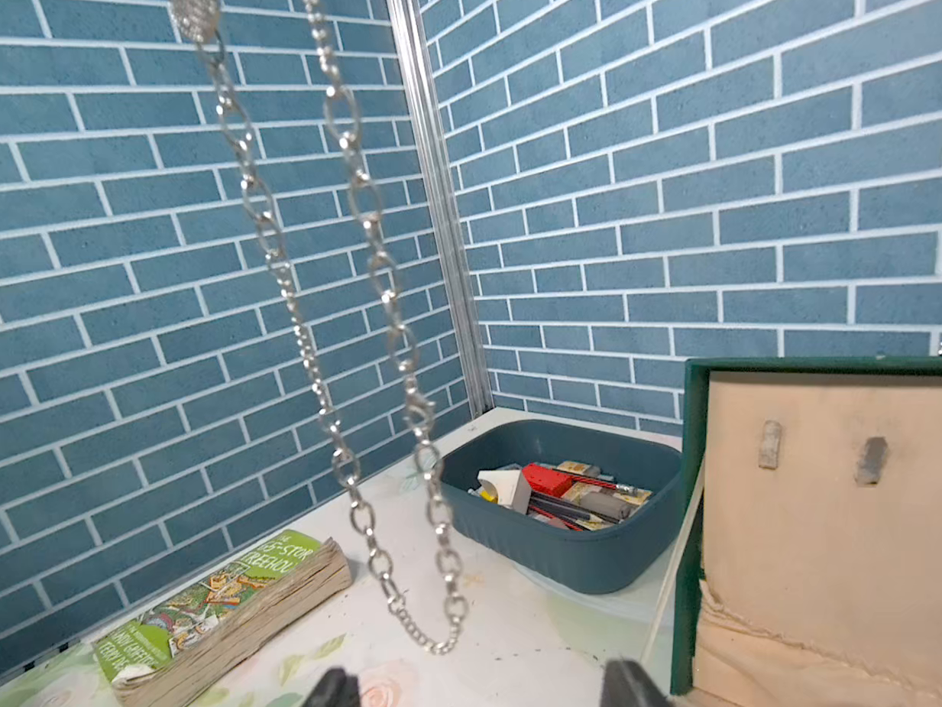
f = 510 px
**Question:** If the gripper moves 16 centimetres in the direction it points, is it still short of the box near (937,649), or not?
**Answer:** no

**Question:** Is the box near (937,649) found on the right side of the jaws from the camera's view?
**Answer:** yes

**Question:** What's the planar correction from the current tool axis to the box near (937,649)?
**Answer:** right 19.3 centimetres, down 9.6 centimetres

